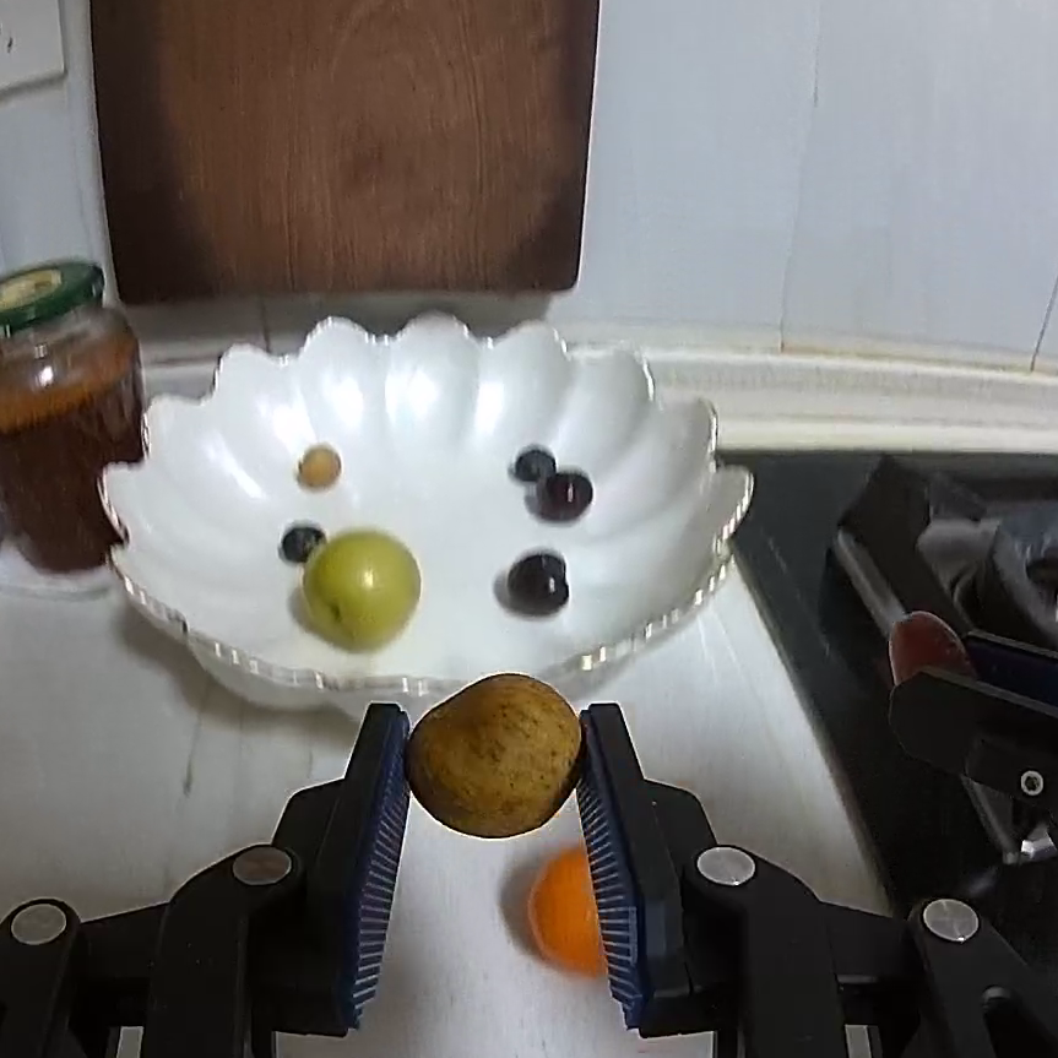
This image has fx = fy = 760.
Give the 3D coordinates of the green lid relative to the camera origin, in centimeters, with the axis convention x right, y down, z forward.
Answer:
(-21.3, -10.6, 28.6)
